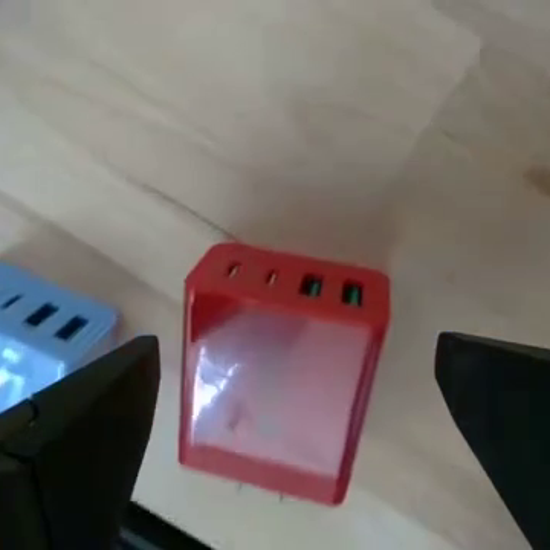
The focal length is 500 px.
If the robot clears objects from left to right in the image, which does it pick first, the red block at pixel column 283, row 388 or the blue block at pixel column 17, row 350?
the blue block
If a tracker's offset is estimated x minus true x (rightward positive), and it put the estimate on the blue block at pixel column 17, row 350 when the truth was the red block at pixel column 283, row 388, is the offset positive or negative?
negative
